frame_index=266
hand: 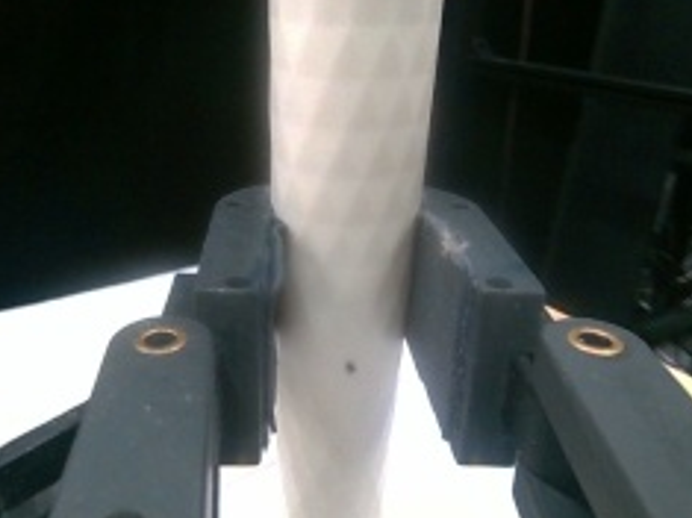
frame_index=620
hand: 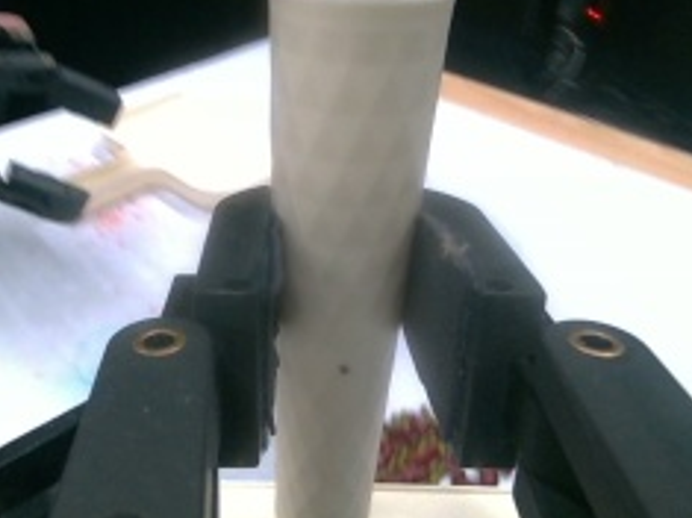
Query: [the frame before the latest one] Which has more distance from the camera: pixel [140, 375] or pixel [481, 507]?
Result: pixel [481, 507]
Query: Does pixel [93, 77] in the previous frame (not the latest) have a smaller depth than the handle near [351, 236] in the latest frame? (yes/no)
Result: no
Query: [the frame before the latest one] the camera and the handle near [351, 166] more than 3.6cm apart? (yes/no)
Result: yes
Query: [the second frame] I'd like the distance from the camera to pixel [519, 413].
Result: 8.1cm
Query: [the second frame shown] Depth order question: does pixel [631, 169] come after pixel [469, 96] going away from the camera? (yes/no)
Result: no
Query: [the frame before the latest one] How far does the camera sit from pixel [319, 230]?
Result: 9.1cm
